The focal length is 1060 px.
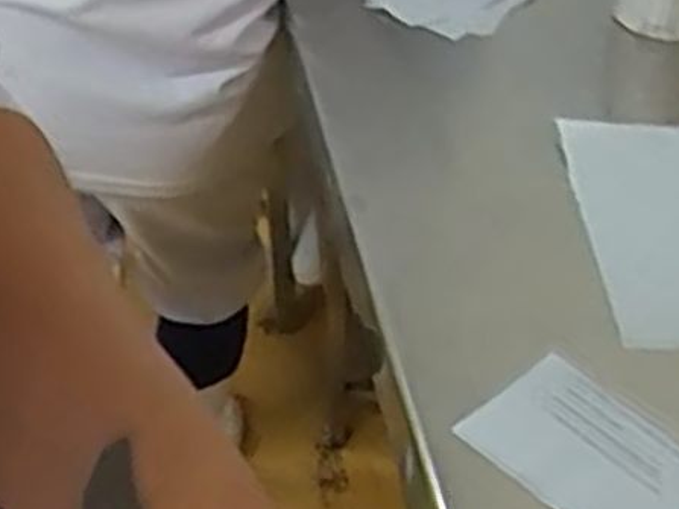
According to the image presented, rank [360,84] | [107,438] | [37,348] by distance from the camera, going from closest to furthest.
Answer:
[107,438] → [37,348] → [360,84]

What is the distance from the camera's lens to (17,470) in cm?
24.6

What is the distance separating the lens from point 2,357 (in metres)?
0.252

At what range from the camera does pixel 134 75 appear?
91.1 cm

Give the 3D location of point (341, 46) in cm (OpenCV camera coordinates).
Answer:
(0.1, -20.1, 102.9)

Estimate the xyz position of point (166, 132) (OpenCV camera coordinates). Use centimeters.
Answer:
(-15.3, -10.7, 93.4)

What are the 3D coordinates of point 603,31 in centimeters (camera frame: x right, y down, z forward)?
(21.5, -18.2, 87.0)

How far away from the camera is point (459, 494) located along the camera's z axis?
0.475m

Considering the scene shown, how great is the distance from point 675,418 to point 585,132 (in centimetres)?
24.1

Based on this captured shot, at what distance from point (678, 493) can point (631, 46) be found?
1.567ft

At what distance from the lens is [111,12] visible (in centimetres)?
89.3

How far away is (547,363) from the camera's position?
0.515 m

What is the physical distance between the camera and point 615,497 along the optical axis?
1.516 feet

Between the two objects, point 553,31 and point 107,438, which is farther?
point 553,31

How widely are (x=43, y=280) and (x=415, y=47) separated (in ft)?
2.577

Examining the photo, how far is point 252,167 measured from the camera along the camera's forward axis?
1075 mm

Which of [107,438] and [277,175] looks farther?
[277,175]

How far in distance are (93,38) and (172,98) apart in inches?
3.25

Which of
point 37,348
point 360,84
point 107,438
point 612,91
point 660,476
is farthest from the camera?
point 360,84

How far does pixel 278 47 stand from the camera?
1006 mm

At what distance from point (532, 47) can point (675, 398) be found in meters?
0.467

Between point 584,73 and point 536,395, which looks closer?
point 536,395

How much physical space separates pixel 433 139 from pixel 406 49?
0.108 metres
